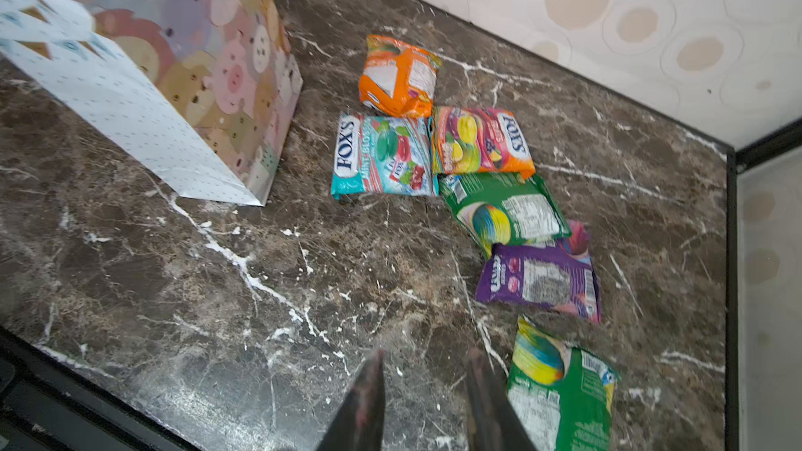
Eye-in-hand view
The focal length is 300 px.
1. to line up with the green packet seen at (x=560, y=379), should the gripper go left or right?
right
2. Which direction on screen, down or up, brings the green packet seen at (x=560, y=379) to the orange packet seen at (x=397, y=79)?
up
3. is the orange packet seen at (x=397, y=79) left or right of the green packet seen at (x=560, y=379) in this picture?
left
